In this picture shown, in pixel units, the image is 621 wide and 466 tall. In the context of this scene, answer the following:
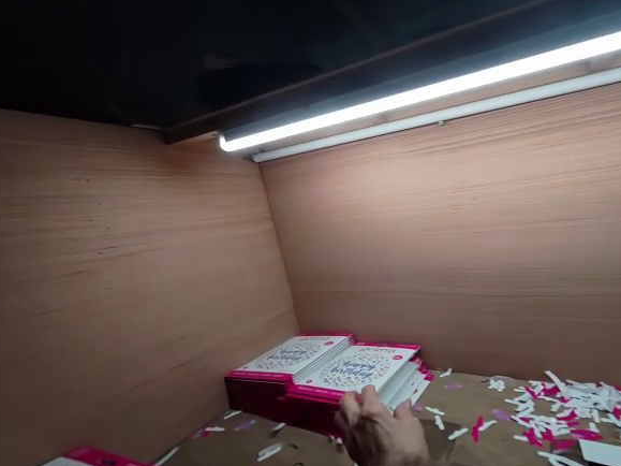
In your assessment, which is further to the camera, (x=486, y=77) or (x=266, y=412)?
(x=266, y=412)

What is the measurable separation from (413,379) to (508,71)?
23.87 inches

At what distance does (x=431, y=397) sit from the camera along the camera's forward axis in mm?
511

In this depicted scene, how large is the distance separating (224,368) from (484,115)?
693 mm

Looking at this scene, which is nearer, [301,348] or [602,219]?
[602,219]

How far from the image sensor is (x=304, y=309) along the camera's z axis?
2.472ft

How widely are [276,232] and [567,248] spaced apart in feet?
1.786

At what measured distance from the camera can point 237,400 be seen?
0.606 m

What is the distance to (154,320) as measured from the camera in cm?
55.1

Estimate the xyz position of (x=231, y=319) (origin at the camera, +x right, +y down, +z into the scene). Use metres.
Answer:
(-0.133, 0.205, 0.642)

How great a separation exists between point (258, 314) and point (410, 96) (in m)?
0.563

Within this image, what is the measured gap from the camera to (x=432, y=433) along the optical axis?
0.432m

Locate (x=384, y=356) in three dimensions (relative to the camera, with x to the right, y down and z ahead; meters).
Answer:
(0.131, 0.288, 0.572)

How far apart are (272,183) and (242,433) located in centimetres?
56.9

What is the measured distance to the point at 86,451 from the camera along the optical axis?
0.452 metres

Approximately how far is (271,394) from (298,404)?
57 millimetres

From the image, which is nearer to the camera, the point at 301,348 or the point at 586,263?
the point at 586,263

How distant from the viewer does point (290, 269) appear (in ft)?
2.426

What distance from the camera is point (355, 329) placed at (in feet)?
2.216

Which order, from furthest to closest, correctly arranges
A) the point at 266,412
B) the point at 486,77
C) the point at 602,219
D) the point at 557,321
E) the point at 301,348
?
the point at 301,348 > the point at 266,412 > the point at 557,321 > the point at 602,219 > the point at 486,77

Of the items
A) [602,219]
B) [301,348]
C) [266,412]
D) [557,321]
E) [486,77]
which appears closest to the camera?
[486,77]

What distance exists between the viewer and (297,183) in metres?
0.680

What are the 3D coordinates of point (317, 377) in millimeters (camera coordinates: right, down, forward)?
(15, 310, 547)
